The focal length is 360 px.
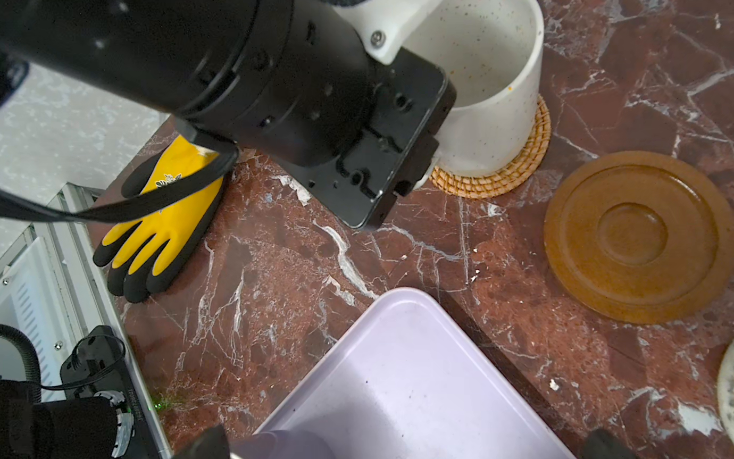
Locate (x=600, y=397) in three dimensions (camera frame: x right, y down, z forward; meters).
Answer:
(0.149, 0.100, 0.213)

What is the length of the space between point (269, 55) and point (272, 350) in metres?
0.27

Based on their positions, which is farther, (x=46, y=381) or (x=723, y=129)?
(x=46, y=381)

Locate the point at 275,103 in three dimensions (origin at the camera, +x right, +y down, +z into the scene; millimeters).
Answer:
(-27, -35, 113)

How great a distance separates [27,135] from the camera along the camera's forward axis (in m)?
0.46

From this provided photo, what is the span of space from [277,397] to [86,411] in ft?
0.56

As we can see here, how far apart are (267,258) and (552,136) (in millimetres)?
269

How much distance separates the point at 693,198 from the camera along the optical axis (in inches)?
8.34

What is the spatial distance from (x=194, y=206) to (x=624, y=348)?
38.5 centimetres

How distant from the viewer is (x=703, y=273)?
19.9cm

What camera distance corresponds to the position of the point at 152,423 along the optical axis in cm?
35.5

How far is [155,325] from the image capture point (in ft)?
1.27

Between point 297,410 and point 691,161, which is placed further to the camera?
point 297,410

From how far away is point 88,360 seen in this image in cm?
39.1

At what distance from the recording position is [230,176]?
1.312 ft

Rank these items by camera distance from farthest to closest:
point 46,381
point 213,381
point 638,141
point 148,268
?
1. point 46,381
2. point 148,268
3. point 213,381
4. point 638,141

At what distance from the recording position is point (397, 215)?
0.31 metres

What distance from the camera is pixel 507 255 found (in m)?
0.26

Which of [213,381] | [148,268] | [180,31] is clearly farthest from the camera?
[148,268]

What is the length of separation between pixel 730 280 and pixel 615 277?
0.215ft

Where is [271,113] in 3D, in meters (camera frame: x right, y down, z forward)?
(-0.029, -0.033, 0.115)

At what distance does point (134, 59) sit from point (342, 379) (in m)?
0.25

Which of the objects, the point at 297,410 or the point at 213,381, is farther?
the point at 213,381
